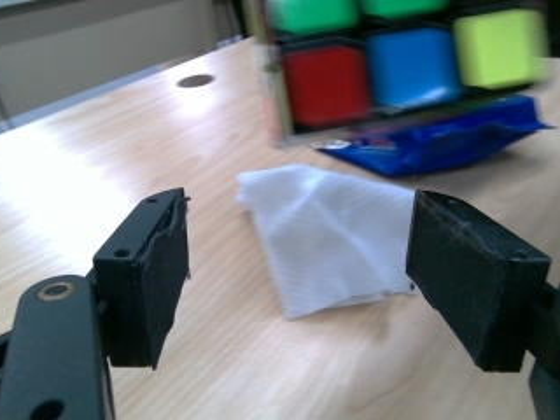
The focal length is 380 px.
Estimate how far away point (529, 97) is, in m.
0.267
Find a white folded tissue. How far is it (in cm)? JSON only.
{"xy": [328, 237], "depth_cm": 23.8}
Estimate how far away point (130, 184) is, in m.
0.315
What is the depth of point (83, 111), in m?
0.461
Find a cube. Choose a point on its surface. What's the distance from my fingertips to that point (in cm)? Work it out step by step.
Where the fingertips would meet: pixel (294, 216), depth ≈ 11.2 cm
Cube: pixel (405, 60), depth ≈ 10.4 cm
Ahead = object depth - fingertip depth = 10.4 - 11.2 = -0.8 cm
Right of the fingertips ≈ 3.0 cm
Down from the fingertips ≈ -4.3 cm
Total distance = sqrt(ahead^2 + right^2 + down^2) = sqrt((-0.8)^2 + 3.0^2 + (-4.3)^2) = 5.3 cm
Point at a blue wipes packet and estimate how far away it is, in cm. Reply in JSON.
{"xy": [452, 142], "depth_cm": 25.5}
